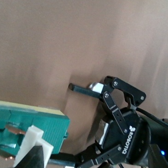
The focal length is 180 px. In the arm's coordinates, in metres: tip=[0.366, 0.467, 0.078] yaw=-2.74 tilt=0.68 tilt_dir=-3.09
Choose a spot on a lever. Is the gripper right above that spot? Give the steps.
Lever: pixel (31, 144)
Spot straight below the gripper: (68, 122)
Offset right in the image ≈ -0.050 m
Offset up in the image ≈ 0.016 m (measured parallel to the ground, though from here the point appears below the landing spot)
Image right, in the arm's axes = (cos(yaw), sin(yaw)) = (cos(-2.74), sin(-2.74)) = (-0.920, -0.391)
Image up, in the arm's axes = (-sin(yaw), cos(yaw)) = (0.391, -0.920)
Move = offset right · image right + offset up · image up = -0.050 · (-0.920, -0.391) + 0.016 · (0.391, -0.920) = (0.052, 0.005) m
New position = tip + move = (0.366, 0.467) + (0.052, 0.005) = (0.418, 0.472) m
Length of the move = √(0.052² + 0.005²) = 0.052 m
Lined up (within 0.02 m)? 0.052 ≥ 0.02, so no
